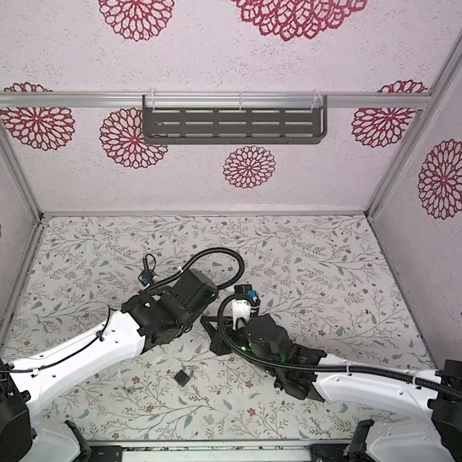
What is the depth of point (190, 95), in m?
0.940
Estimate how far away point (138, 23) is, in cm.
82.1
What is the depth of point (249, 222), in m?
1.227
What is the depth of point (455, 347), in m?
0.896
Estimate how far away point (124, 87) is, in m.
0.938
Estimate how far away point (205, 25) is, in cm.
82.2
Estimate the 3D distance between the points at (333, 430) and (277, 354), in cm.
34.5
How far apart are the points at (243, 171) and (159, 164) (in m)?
0.274
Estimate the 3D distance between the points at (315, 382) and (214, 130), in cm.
66.6
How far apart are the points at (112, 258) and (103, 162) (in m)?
0.304
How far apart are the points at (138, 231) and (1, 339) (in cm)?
51.1
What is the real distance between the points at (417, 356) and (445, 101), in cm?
66.9
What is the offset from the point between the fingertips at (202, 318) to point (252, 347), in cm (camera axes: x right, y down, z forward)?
8.2, 1.9, -17.0
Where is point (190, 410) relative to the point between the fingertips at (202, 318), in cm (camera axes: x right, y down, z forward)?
-2.7, 22.1, 2.5
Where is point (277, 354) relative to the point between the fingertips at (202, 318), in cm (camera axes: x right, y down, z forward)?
12.3, 2.4, -19.1
